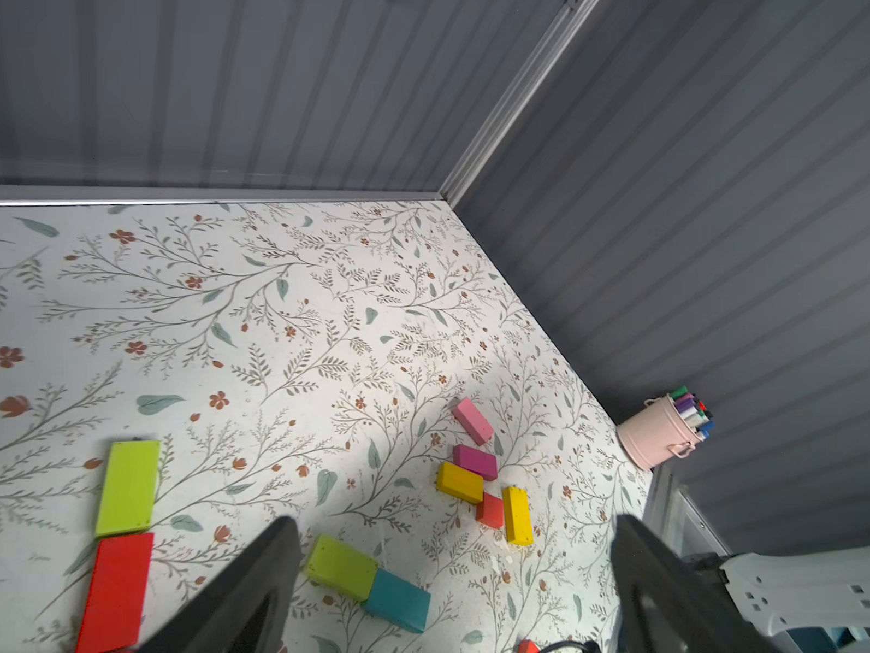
[request] Where does the teal brick at (400, 601) lie vertically with respect to the gripper's line of approach, according to the wrist camera? A rough figure will do.
[reply] That's 0.27 m down, gripper frame.
[request] How far ahead, along the approach direction, is the dull pink block at (466, 412) from the gripper fingers? A rough figure will do.
[reply] I'd say 0.34 m.
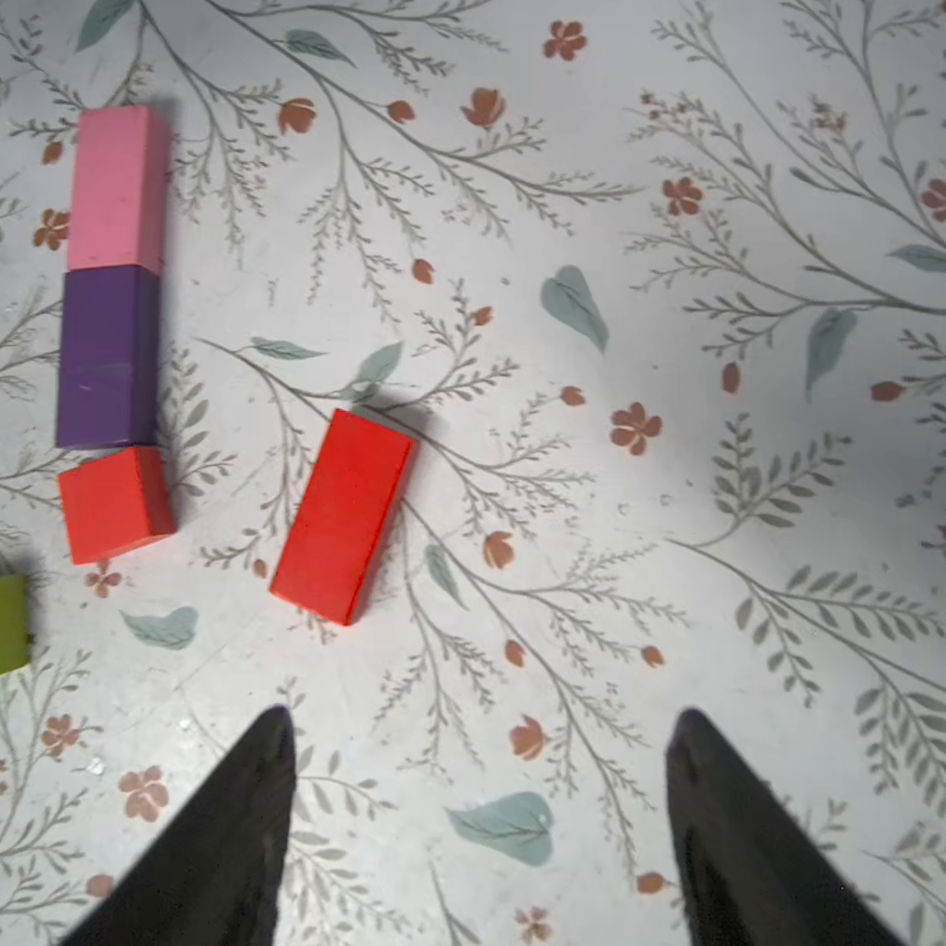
[request] Where does the pink block at (125, 138) lie vertically with respect to the gripper's line of approach, according to the wrist camera? A rough figure will do.
[reply] That's 0.06 m up, gripper frame.
[request] How far ahead, along the approach direction, is the pink block at (125, 138) from the gripper fingers? A rough figure will do.
[reply] I'd say 0.19 m.
